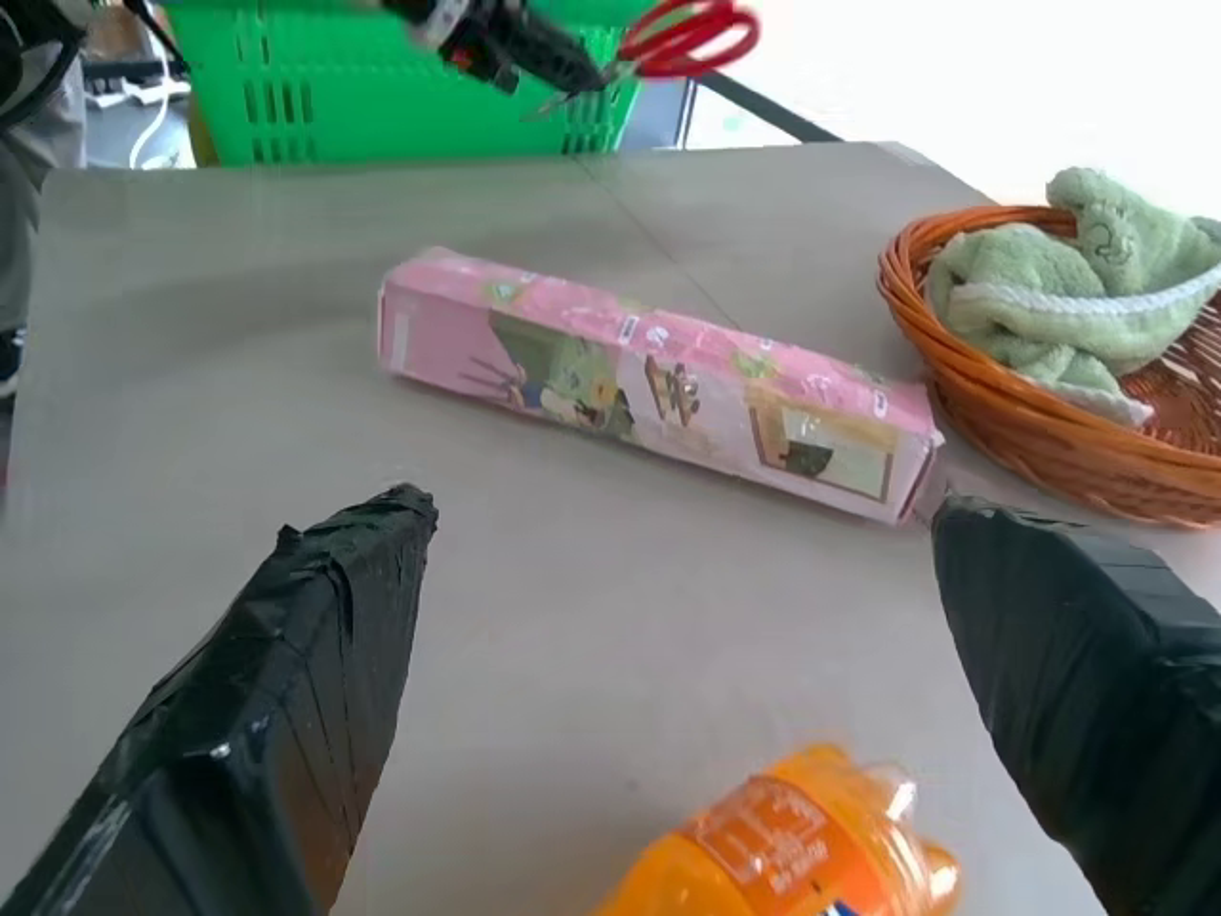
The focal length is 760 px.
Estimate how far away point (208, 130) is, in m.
0.536
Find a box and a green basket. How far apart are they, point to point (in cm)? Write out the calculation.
Box: pixel (786, 418), depth ≈ 33.3 cm
Green basket: pixel (302, 81), depth ≈ 53.2 cm
Offset in the image plane ≈ 39.0 cm
Depth offset = 53.2 − 33.3 = 19.9 cm
Total distance = √(offset in the image plane² + depth offset²) = √(39.0² + 19.9²) = 43.8 cm
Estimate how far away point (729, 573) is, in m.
0.325
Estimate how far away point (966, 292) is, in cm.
42.1
